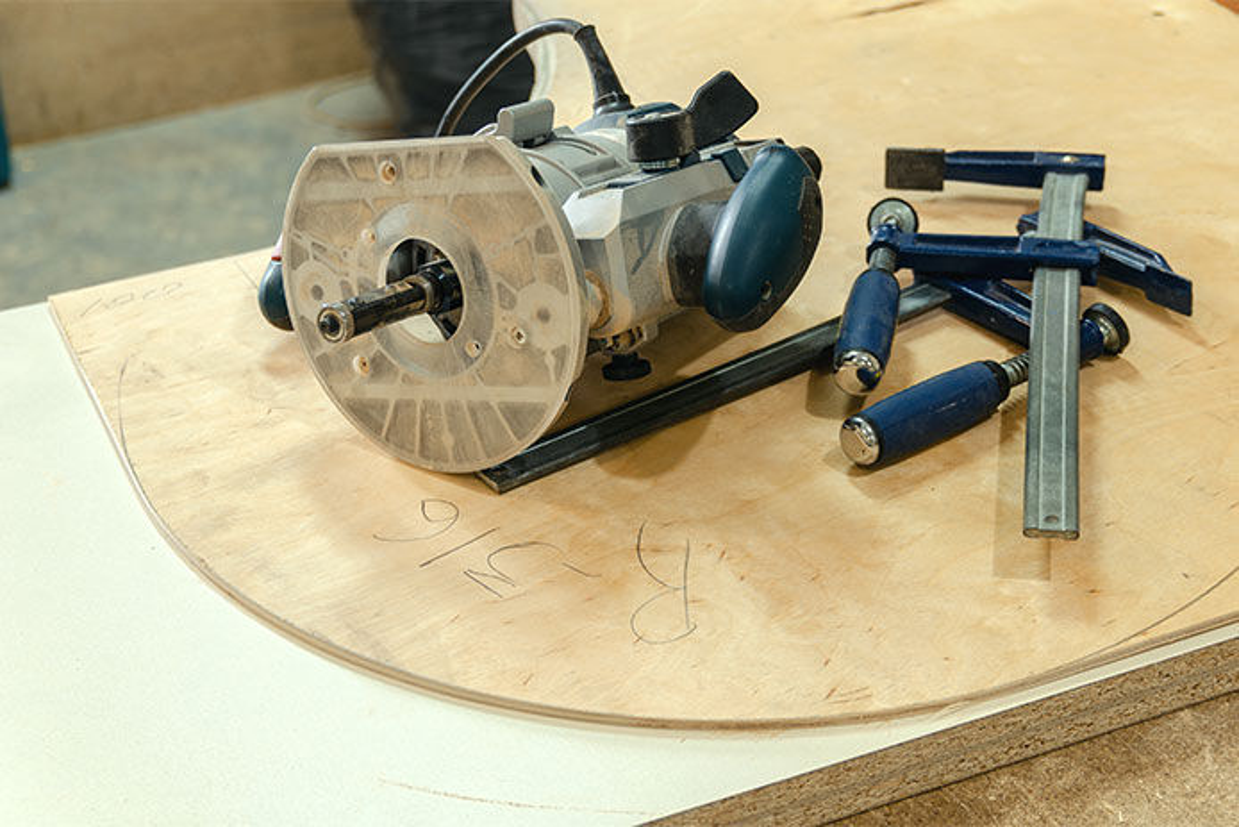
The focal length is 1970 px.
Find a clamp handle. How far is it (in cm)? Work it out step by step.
Pixel: (957, 397)
Edge pixels: (843, 451), (1122, 322)
Apparent size = √((1122 - 843)² + (451 - 322)²) = 307 px
Physical size ≈ 14.8 cm
Depth = focal length · physical size / apparent size = 1970 · 14.8 / 307 = 95.0 cm
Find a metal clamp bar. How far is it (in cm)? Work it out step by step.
Pixel: (691, 399)
Edge pixels: (484, 481), (945, 292)
Apparent size = √((945 - 484)² + (481 - 292)²) = 498 px
Physical size ≈ 25.1 cm
Depth = focal length · physical size / apparent size = 1970 · 25.1 / 498 = 99.3 cm
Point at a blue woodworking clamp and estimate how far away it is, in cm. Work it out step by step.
Pixel: (995, 309)
Edge pixels: (1027, 534), (1038, 152)
Apparent size = √((1038 - 1027)² + (534 - 152)²) = 382 px
Physical size ≈ 19.7 cm
Depth = focal length · physical size / apparent size = 1970 · 19.7 / 382 = 101.6 cm
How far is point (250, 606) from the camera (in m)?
0.882
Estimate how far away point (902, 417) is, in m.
0.940
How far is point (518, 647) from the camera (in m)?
0.855
